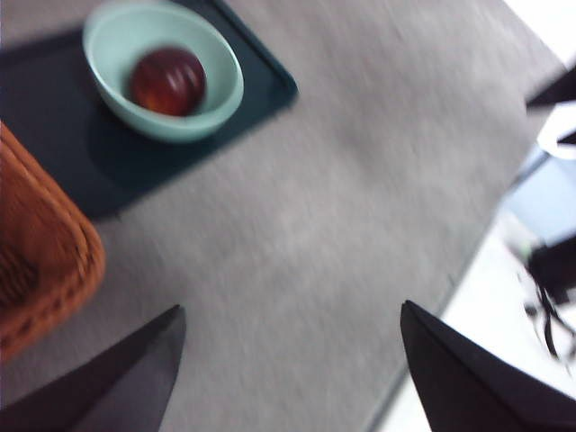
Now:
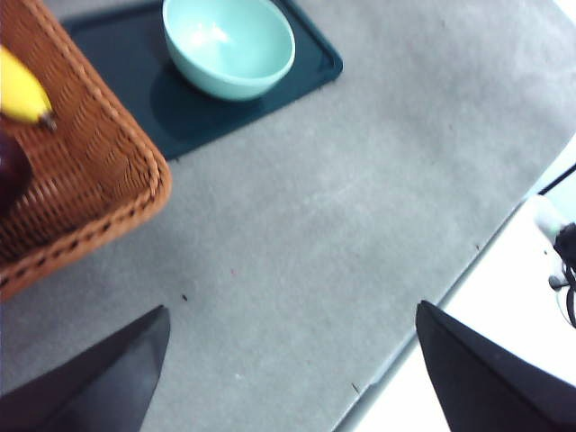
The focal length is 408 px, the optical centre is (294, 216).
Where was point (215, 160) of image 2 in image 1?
[161, 213]
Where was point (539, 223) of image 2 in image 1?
[510, 245]
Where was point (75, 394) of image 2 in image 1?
on the gripper
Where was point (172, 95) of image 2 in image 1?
[105, 141]
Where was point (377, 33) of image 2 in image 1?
[332, 50]
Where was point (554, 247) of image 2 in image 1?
[528, 269]
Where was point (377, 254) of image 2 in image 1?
[348, 300]
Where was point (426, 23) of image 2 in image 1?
[382, 36]
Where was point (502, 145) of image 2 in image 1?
[466, 162]
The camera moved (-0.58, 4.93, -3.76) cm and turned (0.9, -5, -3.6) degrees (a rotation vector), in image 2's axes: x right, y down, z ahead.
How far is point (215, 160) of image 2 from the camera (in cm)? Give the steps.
In image 1: (161, 213)
Lens distortion: small
Corrected for the turn = (161, 213) rotated by (-0.9, 5, 3.6) degrees = (200, 212)
Parallax in y = 212 − 160 = 52 px
Pixels from centre = 212 − 216 = -4 px
Depth = (focal length × move down − pixels from centre × move ahead) ÷ parallax = (408 × 4.93 − (-4) × (-3.76)) ÷ 52 = (2011.44 − 15.04) ÷ 52 = 1996.4 ÷ 52 = 38.4 cm
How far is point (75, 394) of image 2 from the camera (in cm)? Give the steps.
In image 1: it moves with the camera, so can't triangulate
Estimated depth ≈ 7.8 cm
